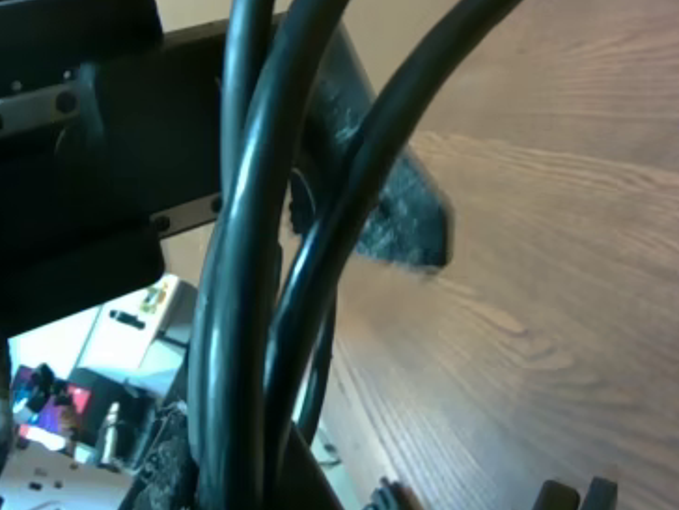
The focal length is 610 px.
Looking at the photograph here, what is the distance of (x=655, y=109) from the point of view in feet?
1.741

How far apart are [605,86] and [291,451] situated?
60.8 cm

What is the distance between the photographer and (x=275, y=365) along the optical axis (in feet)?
0.263

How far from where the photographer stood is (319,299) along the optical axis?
0.084 meters

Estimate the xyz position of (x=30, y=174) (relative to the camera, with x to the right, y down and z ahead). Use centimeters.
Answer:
(-8.4, -2.2, 15.5)

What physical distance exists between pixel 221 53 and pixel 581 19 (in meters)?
0.631

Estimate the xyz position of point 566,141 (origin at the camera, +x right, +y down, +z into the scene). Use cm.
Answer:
(21.7, -11.1, 61.9)

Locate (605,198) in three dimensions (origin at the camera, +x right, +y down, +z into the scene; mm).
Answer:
(220, -48, 542)

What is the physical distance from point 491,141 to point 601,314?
309 millimetres

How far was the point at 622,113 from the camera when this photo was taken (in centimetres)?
56.6

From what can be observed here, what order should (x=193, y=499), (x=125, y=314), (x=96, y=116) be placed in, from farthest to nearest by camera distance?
(x=125, y=314), (x=96, y=116), (x=193, y=499)

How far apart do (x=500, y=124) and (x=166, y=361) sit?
355.2 centimetres

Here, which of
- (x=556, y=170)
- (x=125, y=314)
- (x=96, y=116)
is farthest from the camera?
(x=125, y=314)

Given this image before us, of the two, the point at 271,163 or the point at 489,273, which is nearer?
the point at 271,163

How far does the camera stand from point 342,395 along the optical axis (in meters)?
0.826

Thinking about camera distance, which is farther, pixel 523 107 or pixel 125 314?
pixel 125 314

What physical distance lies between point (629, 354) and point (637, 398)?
0.108ft

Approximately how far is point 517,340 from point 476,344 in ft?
0.183

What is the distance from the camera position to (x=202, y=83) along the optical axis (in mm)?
160

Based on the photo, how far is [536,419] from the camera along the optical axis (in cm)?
51.1

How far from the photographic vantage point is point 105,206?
0.541 feet

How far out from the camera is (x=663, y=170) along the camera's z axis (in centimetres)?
50.0

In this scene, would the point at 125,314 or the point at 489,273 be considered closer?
the point at 489,273
